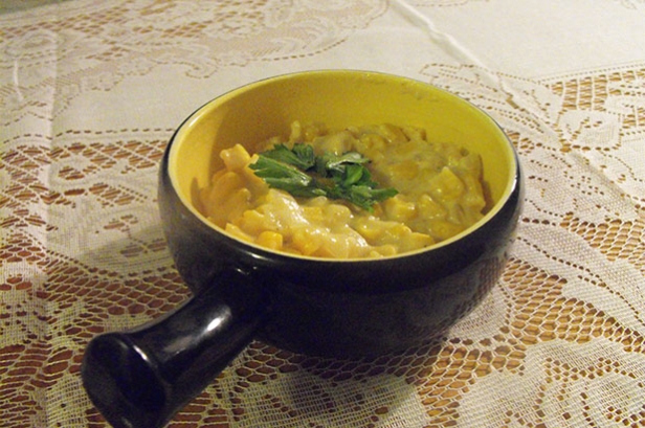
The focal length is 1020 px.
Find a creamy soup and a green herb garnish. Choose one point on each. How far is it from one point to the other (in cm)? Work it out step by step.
Creamy soup: pixel (341, 222), depth ≈ 36.3 cm
Green herb garnish: pixel (320, 175), depth ≈ 39.0 cm
Gap in the image plane ≈ 1.9 cm
Depth gap = 39.0 − 36.3 = 2.7 cm
Distance = √(gap in the image plane² + depth gap²) = √(1.9² + 2.7²) = 3.3 cm
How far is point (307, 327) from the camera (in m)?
0.32
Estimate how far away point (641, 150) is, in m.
0.48
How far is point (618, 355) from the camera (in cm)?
36.3
